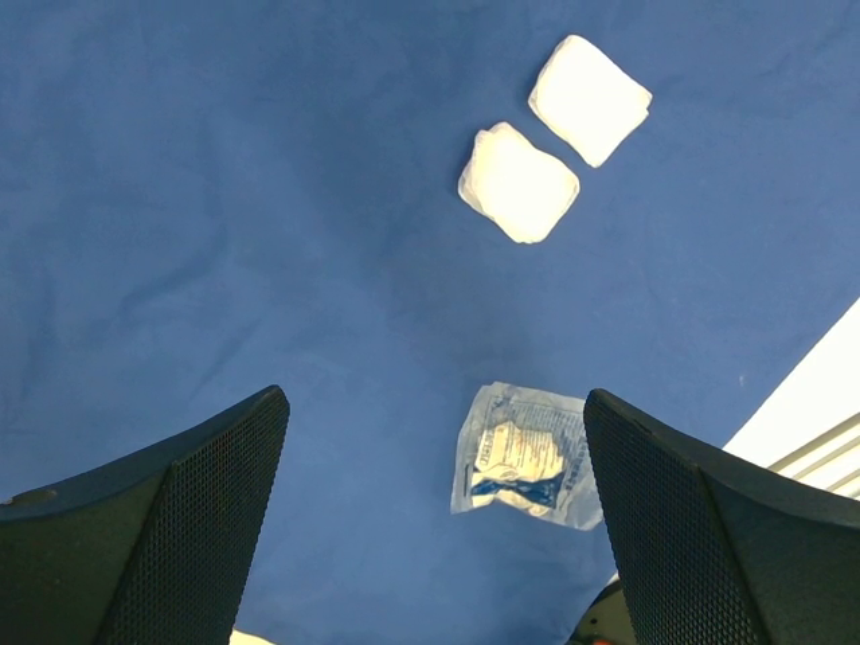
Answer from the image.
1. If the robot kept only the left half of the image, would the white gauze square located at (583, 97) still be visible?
no
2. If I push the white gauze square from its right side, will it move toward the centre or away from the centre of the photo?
toward the centre
